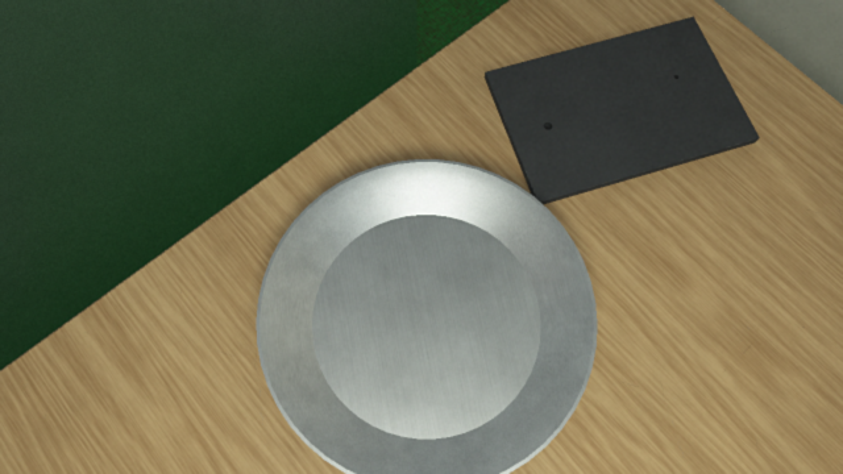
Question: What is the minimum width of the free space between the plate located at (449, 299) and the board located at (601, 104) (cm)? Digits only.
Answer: 2.1

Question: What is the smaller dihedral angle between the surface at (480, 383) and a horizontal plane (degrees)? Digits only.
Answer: 0

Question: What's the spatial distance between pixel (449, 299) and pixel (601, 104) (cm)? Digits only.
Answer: 22.3

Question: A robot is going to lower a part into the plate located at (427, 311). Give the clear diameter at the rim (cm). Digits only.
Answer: 25.2

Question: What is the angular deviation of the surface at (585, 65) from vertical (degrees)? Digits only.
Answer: 90

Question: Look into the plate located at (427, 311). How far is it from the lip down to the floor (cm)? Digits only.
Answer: 2.8

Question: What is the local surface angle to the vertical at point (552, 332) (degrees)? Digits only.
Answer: 54

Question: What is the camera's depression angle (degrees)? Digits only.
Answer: 70

